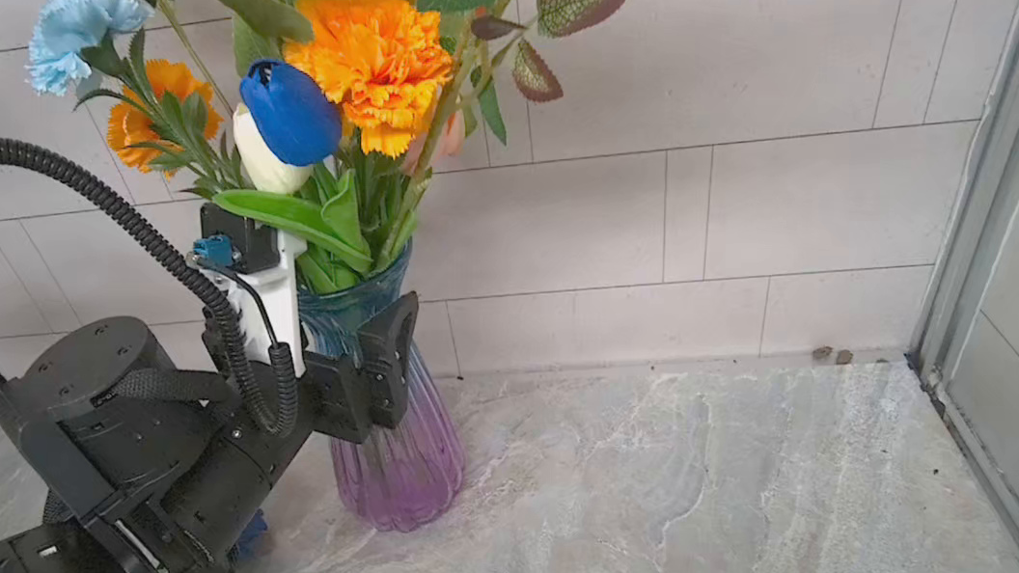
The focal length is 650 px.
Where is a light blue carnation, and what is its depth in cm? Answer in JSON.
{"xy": [80, 34], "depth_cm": 27.3}
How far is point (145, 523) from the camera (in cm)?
31.6
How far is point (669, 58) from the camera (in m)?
0.492
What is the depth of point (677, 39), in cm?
48.3
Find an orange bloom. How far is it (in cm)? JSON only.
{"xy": [377, 58], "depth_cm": 30.3}
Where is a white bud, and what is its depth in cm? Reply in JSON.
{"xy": [261, 159], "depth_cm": 30.6}
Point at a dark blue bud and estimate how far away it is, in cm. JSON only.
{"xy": [290, 108], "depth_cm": 28.8}
